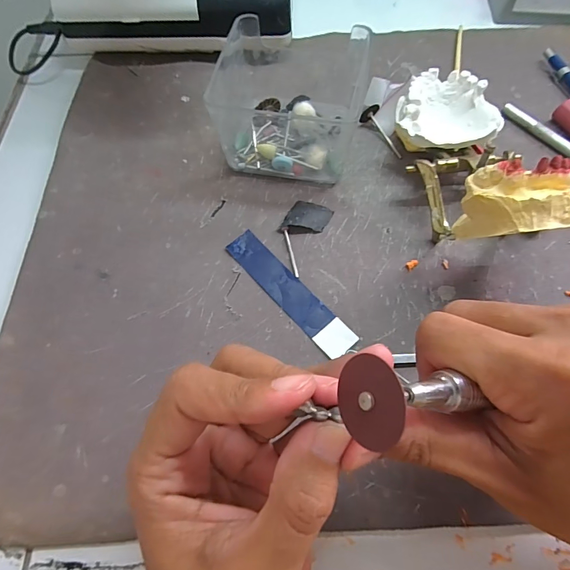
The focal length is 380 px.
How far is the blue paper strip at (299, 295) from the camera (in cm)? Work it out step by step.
Edge pixels: (234, 239), (347, 352)
Real span: about 10.0 cm
Span in the image = sqrt((347 - 234)^2 + (352 - 239)^2) = 160 px
Depth = focal length * real span / span in the image = 380 * 10.0 / 160 = 23.8 cm
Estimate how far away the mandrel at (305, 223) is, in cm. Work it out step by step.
Edge pixels: (330, 209), (294, 275)
Real span: about 5.1 cm
Span in the image = sqrt((330 - 294)^2 + (275 - 209)^2) = 75 px
Depth = focal length * real span / span in the image = 380 * 5.1 / 75 = 25.8 cm
